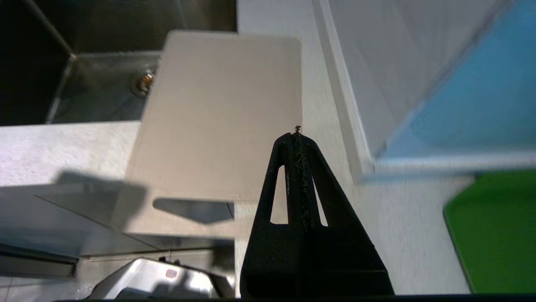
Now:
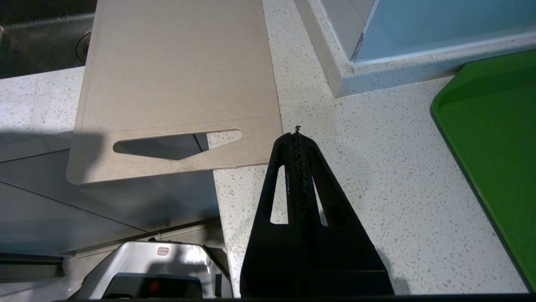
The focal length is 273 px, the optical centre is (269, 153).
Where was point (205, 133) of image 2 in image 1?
[233, 202]
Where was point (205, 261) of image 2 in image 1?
[208, 290]
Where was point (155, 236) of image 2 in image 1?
[166, 254]
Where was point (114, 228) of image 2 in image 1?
[129, 242]
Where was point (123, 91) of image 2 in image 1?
[169, 150]
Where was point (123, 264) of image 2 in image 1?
[132, 280]
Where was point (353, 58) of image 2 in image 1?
[375, 157]
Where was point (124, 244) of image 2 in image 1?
[137, 260]
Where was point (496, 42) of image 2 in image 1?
[514, 158]
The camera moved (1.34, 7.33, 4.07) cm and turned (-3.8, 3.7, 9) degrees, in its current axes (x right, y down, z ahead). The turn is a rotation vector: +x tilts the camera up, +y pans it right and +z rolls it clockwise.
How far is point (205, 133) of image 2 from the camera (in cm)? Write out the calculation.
Same point in image 1: (233, 202)
Lens distortion: small
Corrected for the turn = (233, 202) rotated by (3.8, -3.7, -9) degrees = (222, 190)
Disparity in y = 190 - 133 = 57 px
Pixels from centre = 190 - 153 = 37 px
Depth = (focal length * move down - pixels from centre * move ahead) / disparity = (273 * 7.33 - 37 * 4.07) / 57 = (2001.09 - 150.59) / 57 = 1850.5 / 57 = 32.5 cm
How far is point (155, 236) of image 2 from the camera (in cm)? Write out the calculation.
Same point in image 1: (166, 254)
Lens distortion: small
Corrected for the turn = (166, 254) rotated by (3.8, -3.7, -9) degrees = (164, 252)
Disparity in y = 252 - 236 = 16 px
Pixels from centre = 252 - 153 = 99 px
Depth = (focal length * move down - pixels from centre * move ahead) / disparity = (273 * 7.33 - 99 * 4.07) / 16 = (2001.09 - 402.93) / 16 = 1598.16 / 16 = 99.9 cm
